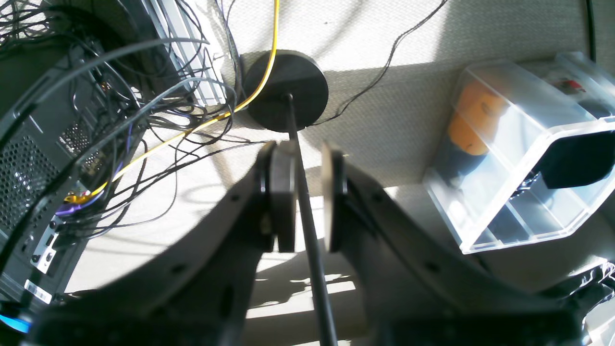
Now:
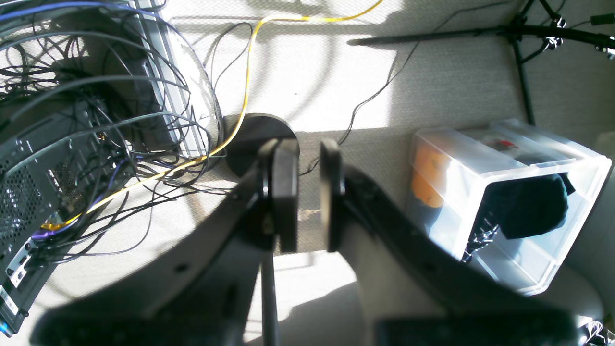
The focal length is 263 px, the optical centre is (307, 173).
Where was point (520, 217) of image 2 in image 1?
[569, 167]
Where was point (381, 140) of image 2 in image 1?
[422, 78]
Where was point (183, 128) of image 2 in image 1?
[196, 73]
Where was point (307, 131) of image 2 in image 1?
[337, 70]
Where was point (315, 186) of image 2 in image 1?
[343, 131]
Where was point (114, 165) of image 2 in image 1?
[126, 119]
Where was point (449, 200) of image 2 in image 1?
[496, 151]
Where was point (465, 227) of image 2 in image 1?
[512, 183]
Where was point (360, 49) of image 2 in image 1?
out of view
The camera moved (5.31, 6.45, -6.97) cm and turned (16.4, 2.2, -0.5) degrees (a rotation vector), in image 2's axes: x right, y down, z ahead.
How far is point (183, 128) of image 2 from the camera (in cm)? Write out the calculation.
Match in image 1: (196, 73)
Lens distortion: small
Without the rotation = (196, 73) rotated by (-16.4, -2.2, 0.5) degrees = (192, 151)
Parallax in y = 151 - 128 = 23 px
Pixels from centre = 151 - 173 = -22 px
Depth = (focal length · move down - pixels from centre · move ahead) / parallax = (263 · 6.45 - (-22) · (-6.97)) / 23 = (1696.35 - 153.34) / 23 = 1543.01 / 23 = 67.1 cm
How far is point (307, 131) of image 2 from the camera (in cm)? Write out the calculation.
Match in image 1: (337, 70)
Lens distortion: small
Without the rotation = (337, 70) rotated by (-16.4, -2.2, 0.5) degrees = (326, 150)
Parallax in x = 326 - 307 = 19 px
Pixels from centre = 326 - 307 = 19 px
Depth = (focal length · move right - pixels from centre · move ahead) / parallax = (263 · 5.31 - 19 · (-6.97)) / 19 = (1396.53 - (-132.43)) / 19 = 1528.96 / 19 = 80.5 cm
